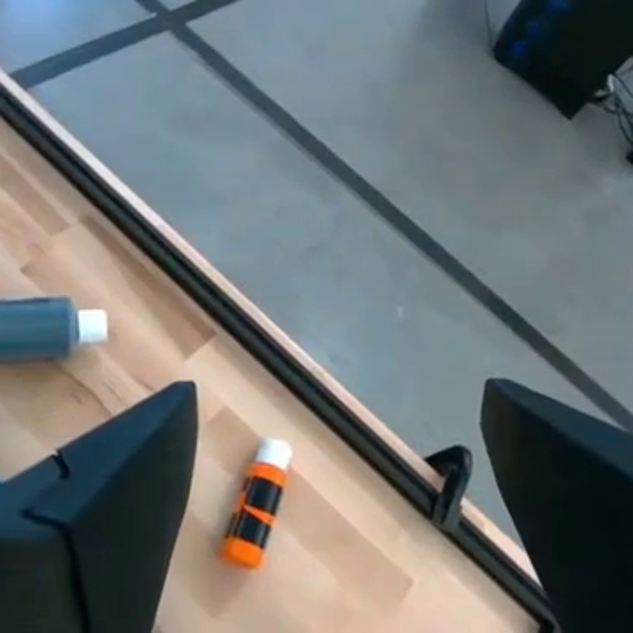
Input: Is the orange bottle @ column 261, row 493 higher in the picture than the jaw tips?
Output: no
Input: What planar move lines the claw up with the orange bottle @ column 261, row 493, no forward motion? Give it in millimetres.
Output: left by 42, down by 240
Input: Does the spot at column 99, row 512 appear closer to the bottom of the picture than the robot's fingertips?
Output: yes
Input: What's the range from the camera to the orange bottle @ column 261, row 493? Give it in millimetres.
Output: 454
